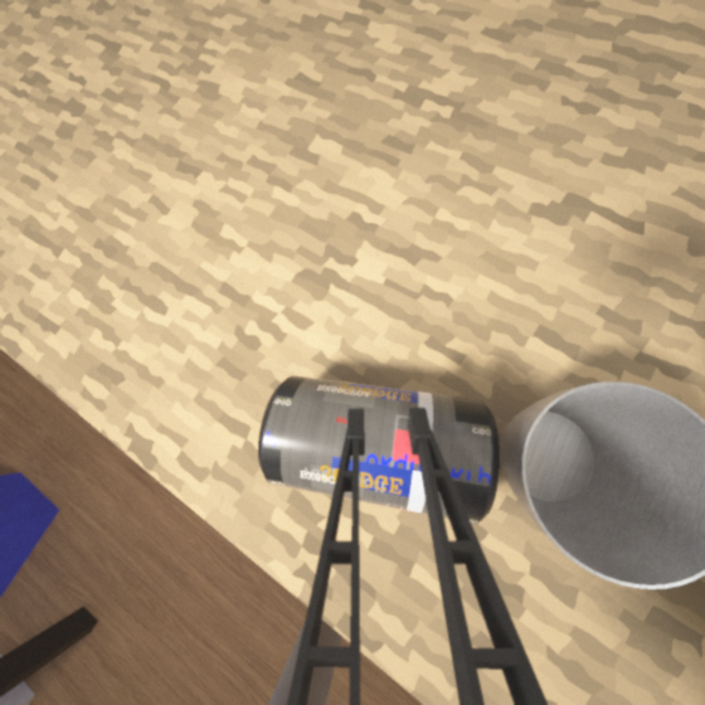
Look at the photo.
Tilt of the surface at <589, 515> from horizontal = 78 deg
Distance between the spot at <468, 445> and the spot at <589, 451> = 10 centimetres
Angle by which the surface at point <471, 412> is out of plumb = 40 deg
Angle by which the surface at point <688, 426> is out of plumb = 3 deg
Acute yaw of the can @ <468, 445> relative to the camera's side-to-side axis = 8 deg
